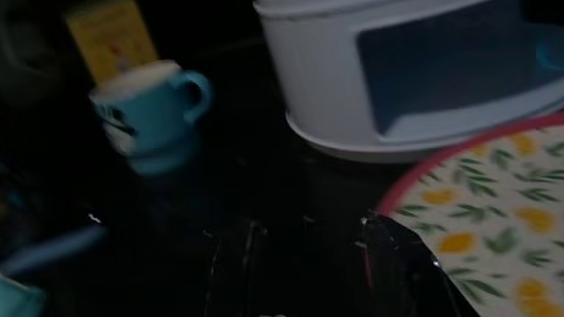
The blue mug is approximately 11.1 centimetres in width.
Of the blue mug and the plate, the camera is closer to the plate.
